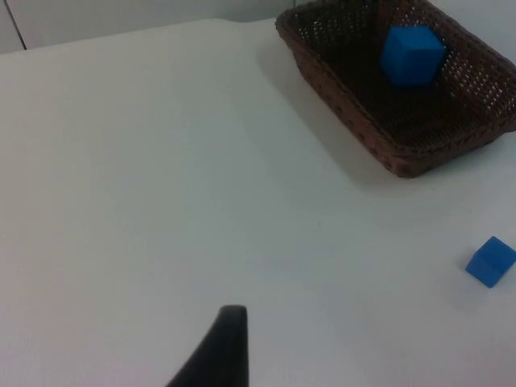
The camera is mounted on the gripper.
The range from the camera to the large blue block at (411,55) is 574 millimeters.
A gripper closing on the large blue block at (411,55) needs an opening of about 74 millimeters.
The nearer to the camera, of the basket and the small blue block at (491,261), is the small blue block.
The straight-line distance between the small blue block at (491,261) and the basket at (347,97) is 214 millimeters.
